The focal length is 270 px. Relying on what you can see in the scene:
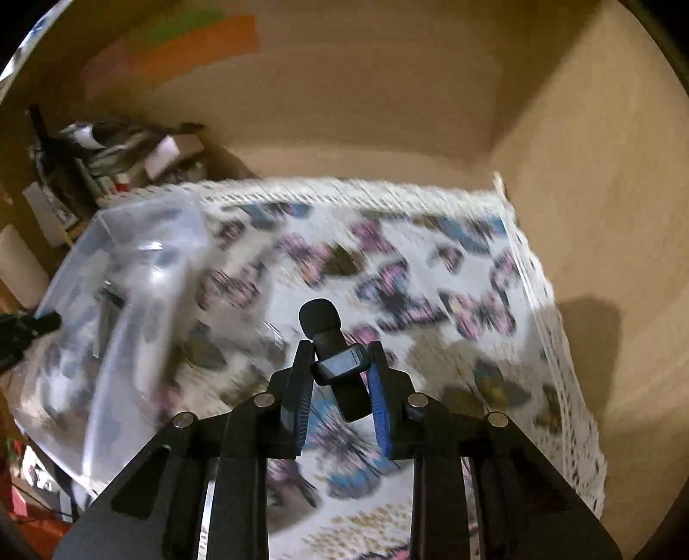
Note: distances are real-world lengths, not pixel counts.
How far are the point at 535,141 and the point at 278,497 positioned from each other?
0.376m

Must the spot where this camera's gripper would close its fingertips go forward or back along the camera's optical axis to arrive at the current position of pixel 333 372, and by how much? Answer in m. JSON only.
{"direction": "back", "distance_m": 0.021}

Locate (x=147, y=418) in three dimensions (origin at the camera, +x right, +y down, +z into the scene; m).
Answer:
(-0.156, 0.108, 0.155)

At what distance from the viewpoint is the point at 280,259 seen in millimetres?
261

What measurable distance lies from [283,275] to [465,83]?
0.329 meters

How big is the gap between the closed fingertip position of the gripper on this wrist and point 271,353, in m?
0.088

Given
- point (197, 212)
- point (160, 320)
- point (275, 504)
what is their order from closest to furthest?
point (275, 504)
point (160, 320)
point (197, 212)

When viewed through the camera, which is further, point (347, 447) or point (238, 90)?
point (238, 90)

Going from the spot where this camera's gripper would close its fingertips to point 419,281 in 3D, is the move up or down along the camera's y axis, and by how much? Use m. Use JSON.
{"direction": "up", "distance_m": 0.040}

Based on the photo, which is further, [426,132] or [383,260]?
[426,132]

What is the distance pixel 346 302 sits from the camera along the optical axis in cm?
22.8

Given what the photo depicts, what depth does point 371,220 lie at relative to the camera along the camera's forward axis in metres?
0.292

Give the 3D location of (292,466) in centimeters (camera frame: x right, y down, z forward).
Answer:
(-3.0, 11.8, 14.3)

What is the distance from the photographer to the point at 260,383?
182 mm

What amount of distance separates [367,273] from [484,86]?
296 millimetres

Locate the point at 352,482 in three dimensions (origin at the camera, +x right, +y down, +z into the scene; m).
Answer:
(0.009, 0.125, 0.135)

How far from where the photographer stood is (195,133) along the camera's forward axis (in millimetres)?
324

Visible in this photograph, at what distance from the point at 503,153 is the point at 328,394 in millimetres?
334

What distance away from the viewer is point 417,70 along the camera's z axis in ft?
0.785

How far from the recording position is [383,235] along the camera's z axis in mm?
278

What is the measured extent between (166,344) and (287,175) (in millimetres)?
305

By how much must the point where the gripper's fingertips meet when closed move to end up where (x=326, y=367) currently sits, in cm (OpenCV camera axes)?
(-0.6, -0.2, -2.0)

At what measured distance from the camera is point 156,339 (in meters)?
0.182

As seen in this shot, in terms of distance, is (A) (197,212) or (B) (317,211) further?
(B) (317,211)

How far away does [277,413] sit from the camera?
2.92 inches

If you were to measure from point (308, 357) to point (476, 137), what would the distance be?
365mm

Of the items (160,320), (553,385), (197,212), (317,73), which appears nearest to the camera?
(553,385)
